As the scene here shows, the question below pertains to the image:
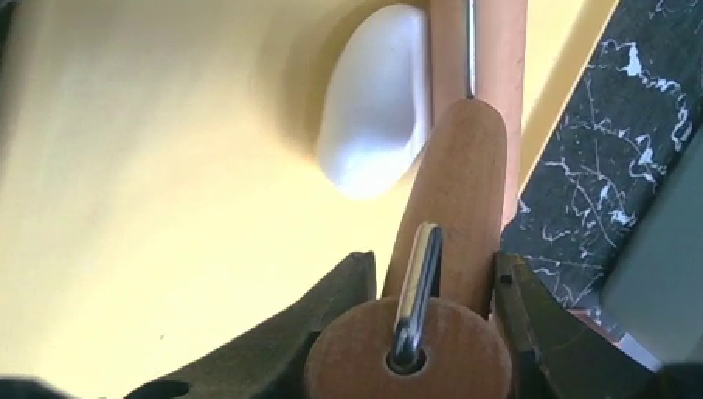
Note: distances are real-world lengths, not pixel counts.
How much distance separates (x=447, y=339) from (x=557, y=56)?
226 mm

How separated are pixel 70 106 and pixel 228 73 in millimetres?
40

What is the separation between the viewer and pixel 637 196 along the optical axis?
0.46 metres

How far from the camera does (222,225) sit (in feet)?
0.71

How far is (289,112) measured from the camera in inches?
8.20

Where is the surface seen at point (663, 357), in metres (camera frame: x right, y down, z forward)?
(0.227, 0.116, 0.463)

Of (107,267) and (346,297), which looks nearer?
(346,297)

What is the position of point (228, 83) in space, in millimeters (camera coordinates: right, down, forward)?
(-32, -32, 189)

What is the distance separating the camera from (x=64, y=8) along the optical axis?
153 millimetres

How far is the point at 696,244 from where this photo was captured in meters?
0.46

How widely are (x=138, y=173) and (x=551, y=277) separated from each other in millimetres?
316

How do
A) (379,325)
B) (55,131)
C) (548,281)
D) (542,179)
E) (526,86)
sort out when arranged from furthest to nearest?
(548,281)
(542,179)
(526,86)
(55,131)
(379,325)

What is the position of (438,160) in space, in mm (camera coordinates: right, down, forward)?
(20, -9, 153)

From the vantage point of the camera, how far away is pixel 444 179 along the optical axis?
14.7 cm

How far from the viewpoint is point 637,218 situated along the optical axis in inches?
19.28

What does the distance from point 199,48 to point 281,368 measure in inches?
4.53

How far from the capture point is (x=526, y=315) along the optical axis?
0.10 metres

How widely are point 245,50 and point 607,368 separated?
0.14 metres

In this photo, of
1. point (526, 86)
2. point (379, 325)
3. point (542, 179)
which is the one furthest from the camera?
point (542, 179)

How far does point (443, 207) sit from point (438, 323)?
0.05m

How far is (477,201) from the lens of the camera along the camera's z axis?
0.14 m

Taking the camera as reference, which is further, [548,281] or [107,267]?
[548,281]

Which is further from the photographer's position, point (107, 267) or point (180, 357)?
point (180, 357)
